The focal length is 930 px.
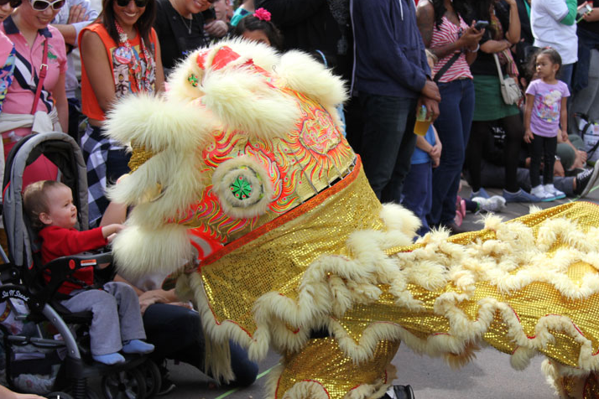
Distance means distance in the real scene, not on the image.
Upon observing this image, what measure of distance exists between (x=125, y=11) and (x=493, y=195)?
4223mm

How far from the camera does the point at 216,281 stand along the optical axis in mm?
3894

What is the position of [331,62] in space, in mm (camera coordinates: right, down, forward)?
(210, -894, 6001)

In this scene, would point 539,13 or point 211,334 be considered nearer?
point 211,334

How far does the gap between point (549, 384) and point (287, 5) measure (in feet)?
9.42

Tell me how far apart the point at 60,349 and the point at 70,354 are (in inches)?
4.6

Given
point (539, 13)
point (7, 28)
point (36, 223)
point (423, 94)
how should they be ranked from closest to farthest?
1. point (36, 223)
2. point (7, 28)
3. point (423, 94)
4. point (539, 13)

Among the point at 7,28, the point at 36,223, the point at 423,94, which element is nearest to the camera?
the point at 36,223

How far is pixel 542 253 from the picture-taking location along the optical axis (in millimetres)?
4013

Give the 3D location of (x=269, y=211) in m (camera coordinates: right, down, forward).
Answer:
(-0.12, 0.05, 3.82)

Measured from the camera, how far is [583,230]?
13.4 feet

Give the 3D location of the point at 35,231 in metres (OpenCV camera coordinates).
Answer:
(-1.20, 0.15, 4.26)

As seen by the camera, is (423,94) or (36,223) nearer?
(36,223)

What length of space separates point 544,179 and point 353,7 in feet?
10.4

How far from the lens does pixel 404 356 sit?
494 cm

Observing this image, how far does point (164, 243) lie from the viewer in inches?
148

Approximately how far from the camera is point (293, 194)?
12.7 feet

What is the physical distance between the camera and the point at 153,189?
380 centimetres

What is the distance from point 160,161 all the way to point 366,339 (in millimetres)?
1090

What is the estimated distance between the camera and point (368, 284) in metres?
3.72

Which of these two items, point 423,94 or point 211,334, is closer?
point 211,334

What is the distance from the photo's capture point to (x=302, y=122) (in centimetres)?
399

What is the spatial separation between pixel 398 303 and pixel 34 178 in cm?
201
